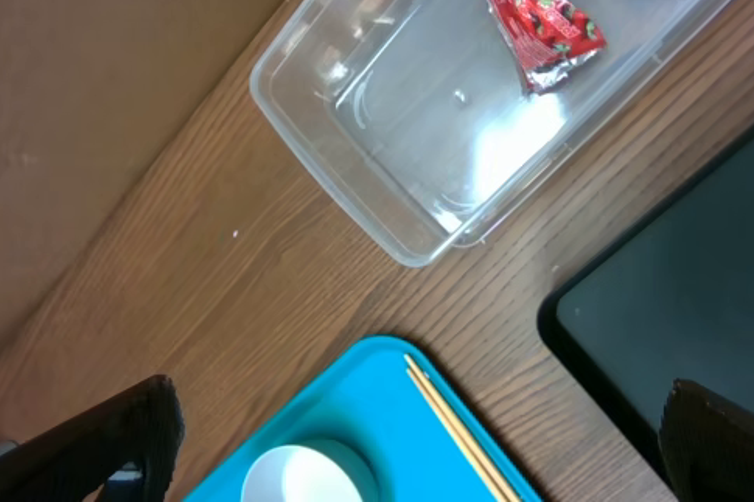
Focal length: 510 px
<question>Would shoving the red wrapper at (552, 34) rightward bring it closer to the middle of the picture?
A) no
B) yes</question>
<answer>A</answer>
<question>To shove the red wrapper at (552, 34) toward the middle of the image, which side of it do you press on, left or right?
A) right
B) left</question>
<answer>A</answer>
